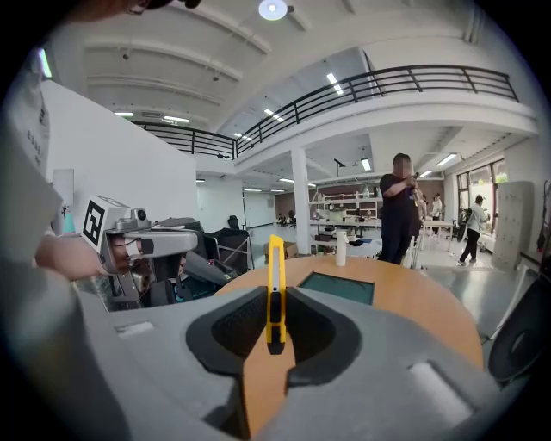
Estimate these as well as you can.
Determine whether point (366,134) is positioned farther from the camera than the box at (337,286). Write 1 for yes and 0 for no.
1

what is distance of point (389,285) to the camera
0.43 m

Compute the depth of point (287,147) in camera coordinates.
2.59 m

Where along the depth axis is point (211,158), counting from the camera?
3.39 m

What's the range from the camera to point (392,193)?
1.11 m

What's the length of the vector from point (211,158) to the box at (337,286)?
4.22 m

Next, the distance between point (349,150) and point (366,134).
0.84 m

